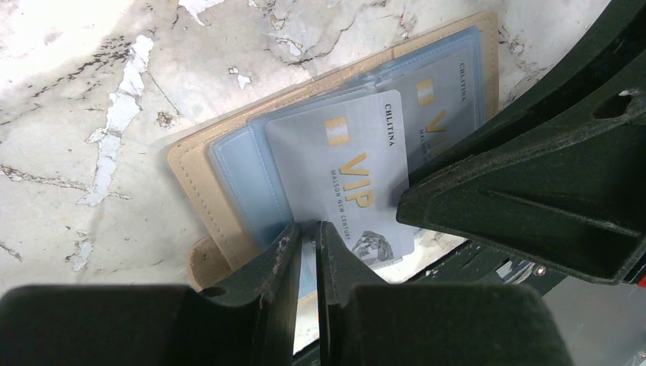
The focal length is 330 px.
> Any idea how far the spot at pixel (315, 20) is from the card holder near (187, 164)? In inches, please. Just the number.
2.8
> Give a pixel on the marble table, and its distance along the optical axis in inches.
(75, 114), 4.0 in
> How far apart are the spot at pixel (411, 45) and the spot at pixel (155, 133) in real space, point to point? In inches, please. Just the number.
4.4
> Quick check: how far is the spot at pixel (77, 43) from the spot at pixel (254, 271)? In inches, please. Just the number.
3.4
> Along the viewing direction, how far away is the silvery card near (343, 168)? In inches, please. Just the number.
5.6
